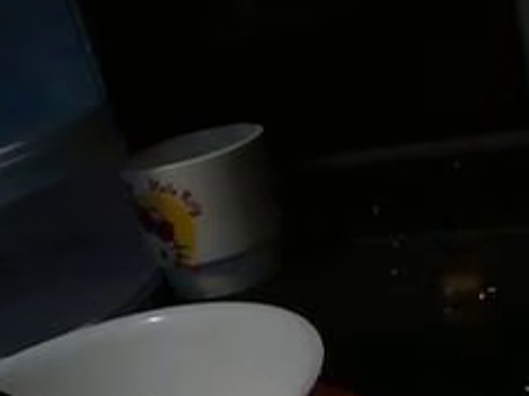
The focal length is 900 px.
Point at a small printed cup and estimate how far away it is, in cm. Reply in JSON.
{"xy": [201, 185], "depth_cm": 47.9}
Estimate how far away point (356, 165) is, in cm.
52.0
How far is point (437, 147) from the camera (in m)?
0.495
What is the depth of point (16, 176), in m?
0.438
